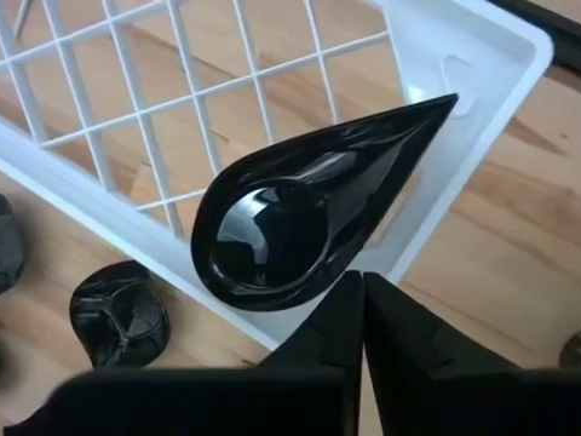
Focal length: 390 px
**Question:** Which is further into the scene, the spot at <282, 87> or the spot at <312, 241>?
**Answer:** the spot at <282, 87>

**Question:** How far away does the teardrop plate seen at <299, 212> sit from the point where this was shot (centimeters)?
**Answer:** approximately 11.9cm

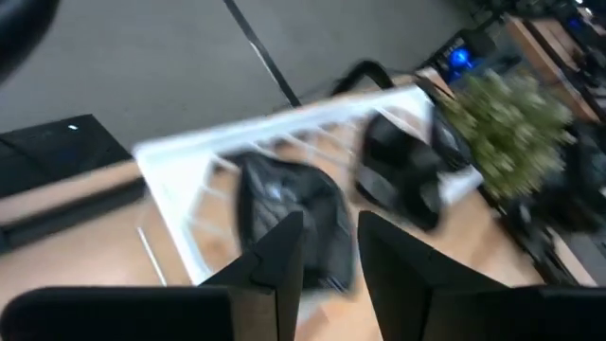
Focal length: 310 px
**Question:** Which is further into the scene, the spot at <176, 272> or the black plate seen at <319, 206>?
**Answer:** the spot at <176, 272>

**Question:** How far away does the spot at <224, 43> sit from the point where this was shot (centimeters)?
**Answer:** approximately 166.3cm

